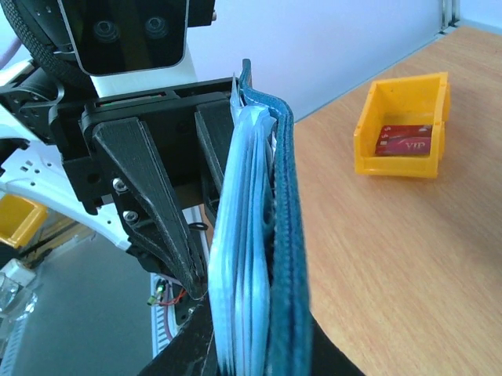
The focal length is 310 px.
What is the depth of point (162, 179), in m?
0.123
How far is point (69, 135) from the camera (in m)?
0.148
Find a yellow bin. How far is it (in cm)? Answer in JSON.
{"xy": [406, 101], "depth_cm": 55.0}
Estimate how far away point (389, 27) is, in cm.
71.4
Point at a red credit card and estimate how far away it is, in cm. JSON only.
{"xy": [398, 140], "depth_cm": 53.9}
